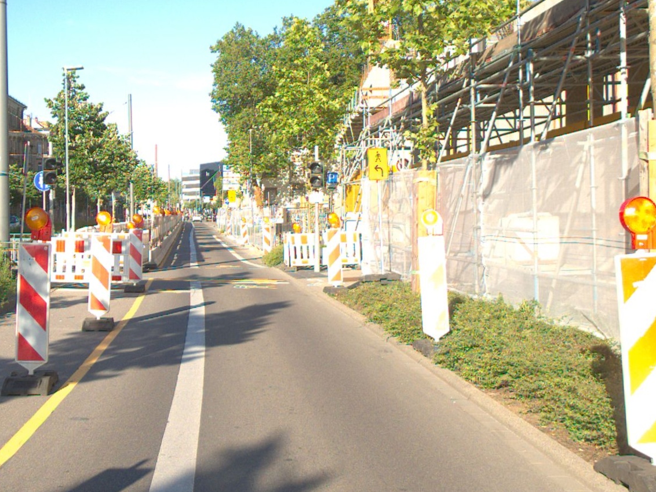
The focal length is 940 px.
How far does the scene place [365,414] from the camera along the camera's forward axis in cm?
748

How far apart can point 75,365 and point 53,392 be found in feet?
3.65

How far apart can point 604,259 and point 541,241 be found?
2.53 meters

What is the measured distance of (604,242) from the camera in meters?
9.62

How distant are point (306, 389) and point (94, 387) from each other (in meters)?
1.90

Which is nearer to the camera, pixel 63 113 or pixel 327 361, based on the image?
pixel 327 361

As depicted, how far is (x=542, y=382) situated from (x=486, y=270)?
19.6ft

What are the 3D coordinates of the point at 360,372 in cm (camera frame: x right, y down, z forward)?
(31, 119, 938)

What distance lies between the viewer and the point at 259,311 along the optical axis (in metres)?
15.6

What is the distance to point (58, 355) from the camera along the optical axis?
33.6ft

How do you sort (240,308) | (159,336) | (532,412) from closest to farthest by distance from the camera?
1. (532,412)
2. (159,336)
3. (240,308)

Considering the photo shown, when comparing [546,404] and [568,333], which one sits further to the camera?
[568,333]

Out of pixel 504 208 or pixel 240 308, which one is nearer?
pixel 504 208

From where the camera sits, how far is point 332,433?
22.3 feet

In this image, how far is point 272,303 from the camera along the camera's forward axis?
17.0m

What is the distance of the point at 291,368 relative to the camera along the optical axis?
31.8 ft

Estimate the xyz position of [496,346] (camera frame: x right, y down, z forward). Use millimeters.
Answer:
(1639, 931, 9360)

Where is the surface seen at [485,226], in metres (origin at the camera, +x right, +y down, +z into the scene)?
(2.24, -0.27, 13.62)

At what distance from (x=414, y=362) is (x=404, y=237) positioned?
1006 centimetres

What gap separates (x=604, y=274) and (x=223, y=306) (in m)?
8.03

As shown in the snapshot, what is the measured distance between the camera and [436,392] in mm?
8441

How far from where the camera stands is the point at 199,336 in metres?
12.1

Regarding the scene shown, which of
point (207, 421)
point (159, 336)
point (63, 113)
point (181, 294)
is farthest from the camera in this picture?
point (63, 113)
